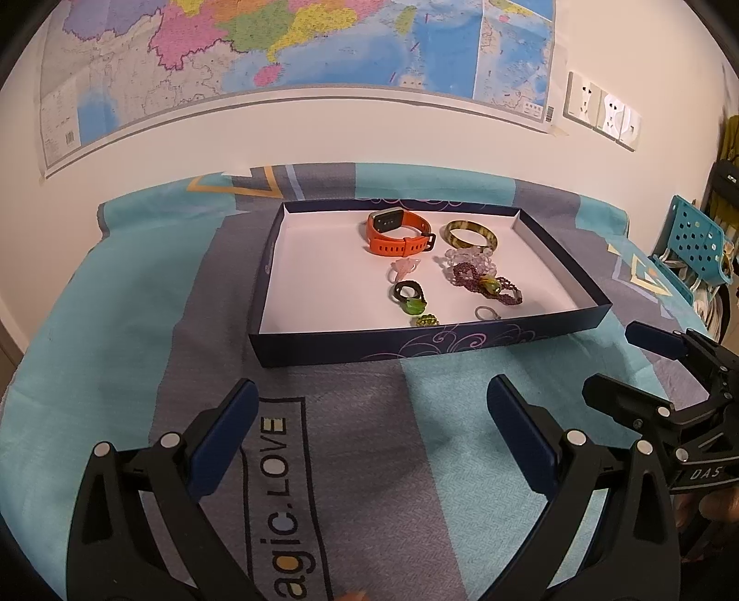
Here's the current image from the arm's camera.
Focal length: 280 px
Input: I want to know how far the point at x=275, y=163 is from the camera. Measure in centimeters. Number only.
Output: 34.5
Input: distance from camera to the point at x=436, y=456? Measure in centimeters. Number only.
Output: 13.6
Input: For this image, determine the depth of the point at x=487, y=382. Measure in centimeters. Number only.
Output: 17.3
